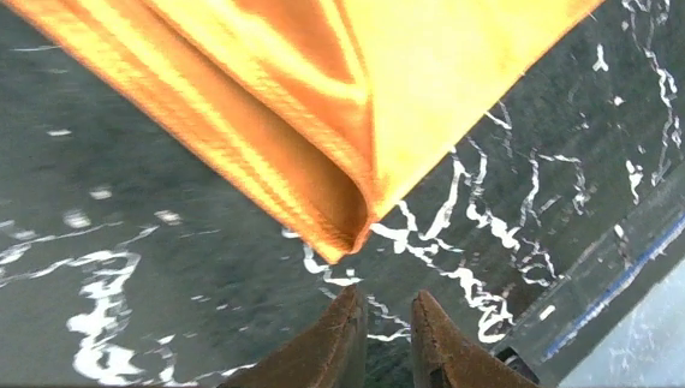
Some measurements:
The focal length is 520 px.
The distance from the camera to the surface at (280, 168) is 197 mm.
The distance from the camera to the surface at (673, 365) is 566 mm.
The distance from the camera to the surface at (316, 196) is 209 mm.
The distance from the camera to the surface at (581, 203) is 310 mm.
The distance from the camera to the surface at (292, 246) is 224 mm.
The distance from the camera to the surface at (346, 71) is 189 mm.
The camera sees the surface at (70, 25) at a depth of 150 mm.
